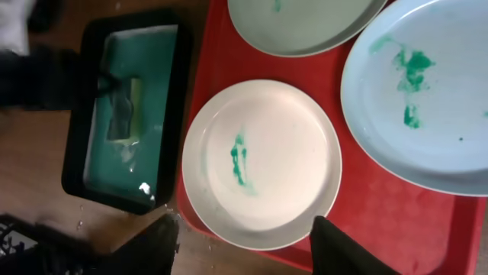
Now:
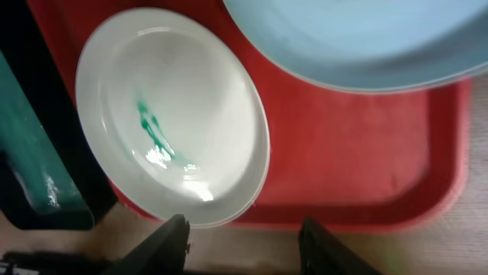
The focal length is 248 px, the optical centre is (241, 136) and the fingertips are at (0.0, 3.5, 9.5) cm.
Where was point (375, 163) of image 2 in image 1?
[404, 245]
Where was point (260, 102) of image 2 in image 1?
[338, 174]
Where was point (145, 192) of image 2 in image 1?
[203, 203]
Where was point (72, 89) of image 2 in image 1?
[193, 109]
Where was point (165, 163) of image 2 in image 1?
[233, 186]
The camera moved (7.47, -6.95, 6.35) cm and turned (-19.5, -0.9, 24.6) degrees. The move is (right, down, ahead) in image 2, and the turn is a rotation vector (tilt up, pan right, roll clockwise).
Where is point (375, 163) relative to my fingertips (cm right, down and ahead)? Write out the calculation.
In image 1: (404, 245)
Lens distortion: small
Without the rotation = (404, 245) rotated by (19.5, 0.9, -24.6) degrees = (415, 83)
Disparity in y = 83 - 163 = -80 px
Pixels from centre = 83 - 136 = -53 px
Depth = (focal length * move down - pixels from centre * move ahead) / disparity = (248 * (-6.95) - (-53) * 6.35) / (-80) = (-1723.6 - (-336.55)) / (-80) = -1387.05 / (-80) = 17.3 cm
Right of the camera = (x - centre x) * depth / focal length = (375 - 241) * 17.3 / 248 = 9.3 cm
Down from the camera = (y - centre y) * depth / focal length = (163 - 136) * 17.3 / 248 = 1.9 cm
From the fingertips = (right, down, depth) - fingertips = (9.3, 1.9, 17.3) - (0.0, 3.5, 9.5) = (9.3, -1.6, 7.8) cm
Would the fingertips close on that exact spot? no
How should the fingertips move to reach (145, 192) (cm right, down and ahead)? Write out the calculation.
In image 1: (203, 203)
Lens distortion: small
Without the rotation = (203, 203) rotated by (19.5, 0.9, -24.6) degrees = (221, 128)
Disparity in x = 221 - 145 = 76 px
Pixels from centre = 221 - 241 = -20 px
Depth = (focal length * move right - pixels from centre * move ahead) / disparity = (248 * 7.47 - (-20) * 6.35) / 76 = (1852.56 - (-127)) / 76 = 1979.56 / 76 = 26.0 cm
Right of the camera = (x - centre x) * depth / focal length = (145 - 241) * 26.0 / 248 = -10.1 cm
Down from the camera = (y - centre y) * depth / focal length = (192 - 136) * 26.0 / 248 = 5.9 cm
From the fingertips = (right, down, depth) - fingertips = (-10.1, 5.9, 26.0) - (0.0, 3.5, 9.5) = (-10.1, 2.4, 16.5) cm
Would the fingertips close on that exact spot? no
